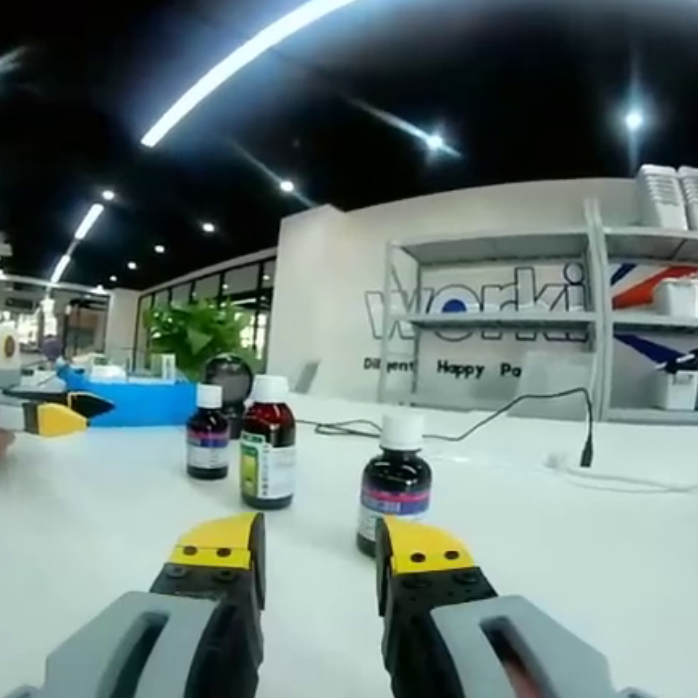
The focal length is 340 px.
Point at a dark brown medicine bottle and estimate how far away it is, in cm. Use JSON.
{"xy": [265, 441], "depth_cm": 27.1}
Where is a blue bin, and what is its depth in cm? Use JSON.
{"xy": [141, 404], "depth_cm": 52.6}
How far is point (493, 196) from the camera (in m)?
2.482
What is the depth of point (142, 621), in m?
0.044
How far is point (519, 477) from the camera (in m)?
0.360
